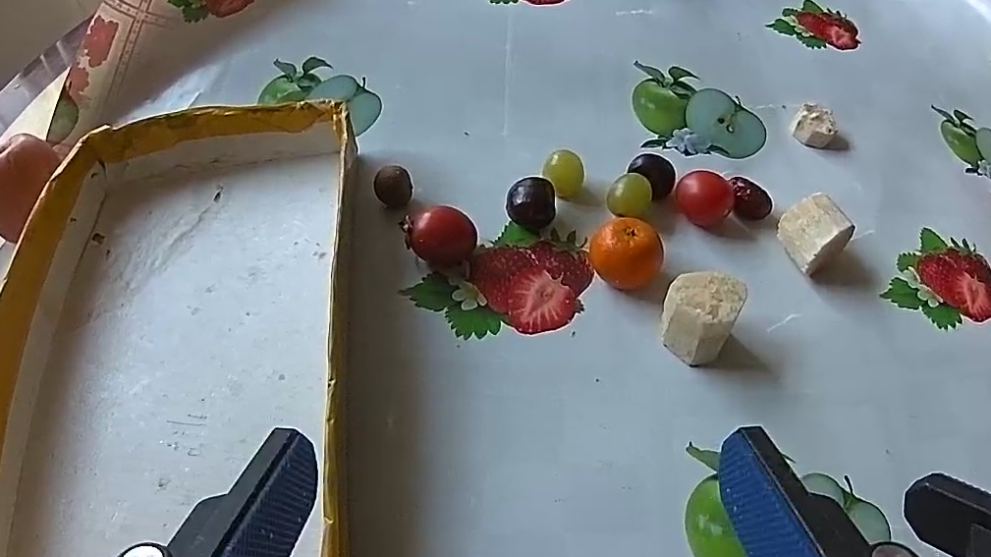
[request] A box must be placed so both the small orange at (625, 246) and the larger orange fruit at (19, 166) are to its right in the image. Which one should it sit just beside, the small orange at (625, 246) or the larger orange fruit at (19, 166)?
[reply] The larger orange fruit
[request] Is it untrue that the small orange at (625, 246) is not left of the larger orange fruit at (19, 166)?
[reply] No
